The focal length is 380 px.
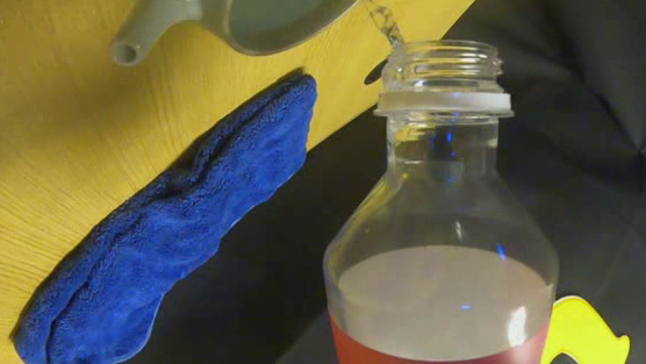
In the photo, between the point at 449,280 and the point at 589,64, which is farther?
the point at 589,64

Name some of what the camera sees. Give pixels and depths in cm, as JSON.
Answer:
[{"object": "bottle", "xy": [439, 297], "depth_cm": 6.3}]

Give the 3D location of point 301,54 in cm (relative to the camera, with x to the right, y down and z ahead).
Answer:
(-2.3, -11.5, 28.3)

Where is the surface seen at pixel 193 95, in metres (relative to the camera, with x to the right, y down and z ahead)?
(-0.086, -0.063, 0.225)

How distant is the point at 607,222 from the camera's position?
0.51m

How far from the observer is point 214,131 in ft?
0.91

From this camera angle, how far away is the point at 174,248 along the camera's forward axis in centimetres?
29.0

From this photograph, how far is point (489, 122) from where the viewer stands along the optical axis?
0.239ft

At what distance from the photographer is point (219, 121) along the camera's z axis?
0.911 ft

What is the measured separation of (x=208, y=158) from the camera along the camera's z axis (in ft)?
0.89

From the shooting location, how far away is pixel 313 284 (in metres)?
0.48

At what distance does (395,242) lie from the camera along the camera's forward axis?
0.239 ft

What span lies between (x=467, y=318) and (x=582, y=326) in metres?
0.65

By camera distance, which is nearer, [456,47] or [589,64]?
[456,47]

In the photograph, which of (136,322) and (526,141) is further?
(526,141)

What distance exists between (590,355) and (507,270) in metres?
0.69

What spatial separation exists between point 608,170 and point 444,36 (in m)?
0.41
